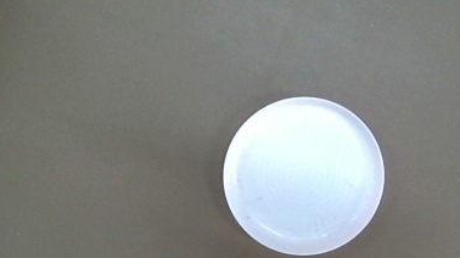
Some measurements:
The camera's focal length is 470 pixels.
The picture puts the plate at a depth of 0.555m.
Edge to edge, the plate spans 0.186m.
